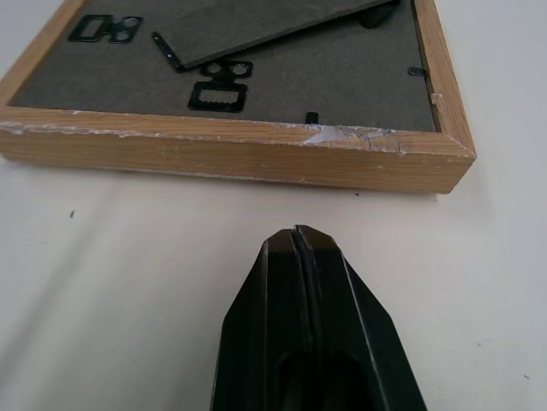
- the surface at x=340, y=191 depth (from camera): 5 inches
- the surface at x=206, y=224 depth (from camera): 5 inches
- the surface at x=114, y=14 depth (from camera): 6 inches
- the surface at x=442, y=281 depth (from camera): 5 inches
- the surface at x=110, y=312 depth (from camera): 4 inches
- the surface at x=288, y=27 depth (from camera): 6 inches
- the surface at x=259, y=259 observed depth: 3 inches
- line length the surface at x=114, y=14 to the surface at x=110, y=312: 5 inches
